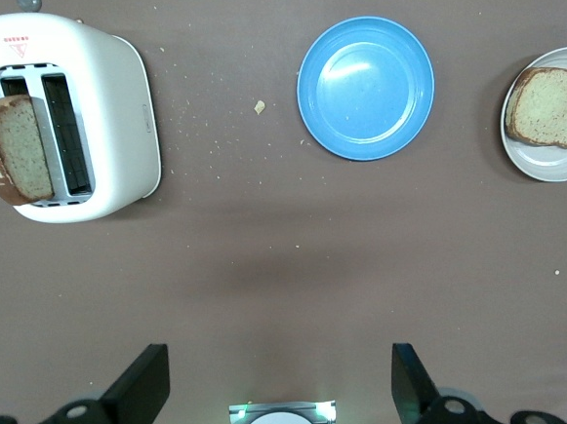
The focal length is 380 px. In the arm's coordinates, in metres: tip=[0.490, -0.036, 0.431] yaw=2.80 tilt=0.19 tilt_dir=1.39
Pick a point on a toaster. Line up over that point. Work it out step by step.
Toaster: pixel (82, 73)
Where the gripper would land: (289, 173)
Error right in the picture ≈ -0.210 m
Error up in the picture ≈ 0.141 m
Picture right, in the arm's axes = (cos(yaw), sin(yaw)) = (cos(2.80), sin(2.80)) = (-0.942, 0.335)
Picture up, in the arm's axes = (-sin(yaw), cos(yaw)) = (-0.335, -0.942)
Move = error right · picture right + error up · picture up = -0.210 · (-0.942, 0.335) + 0.141 · (-0.335, -0.942) = (0.151, -0.203) m
Target = tip + move = (0.490, -0.036) + (0.151, -0.203) = (0.641, -0.239) m
Distance to move = √(0.151² + (-0.203)²) = 0.253 m
Already lined up (within 0.02 m)? 0.253 ≥ 0.02, so no
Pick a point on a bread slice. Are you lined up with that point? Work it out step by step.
Bread slice: pixel (20, 171)
Where the gripper would land: (289, 173)
Error right in the picture ≈ -0.262 m
Error up in the picture ≈ 0.047 m
Picture right, in the arm's axes = (cos(yaw), sin(yaw)) = (cos(2.80), sin(2.80)) = (-0.942, 0.335)
Picture up, in the arm's axes = (-sin(yaw), cos(yaw)) = (-0.335, -0.942)
Move = error right · picture right + error up · picture up = -0.262 · (-0.942, 0.335) + 0.047 · (-0.335, -0.942) = (0.231, -0.132) m
Target = tip + move = (0.490, -0.036) + (0.231, -0.132) = (0.721, -0.168) m
Distance to move = √(0.231² + (-0.132)²) = 0.266 m
Lined up (within 0.02 m)? 0.266 ≥ 0.02, so no
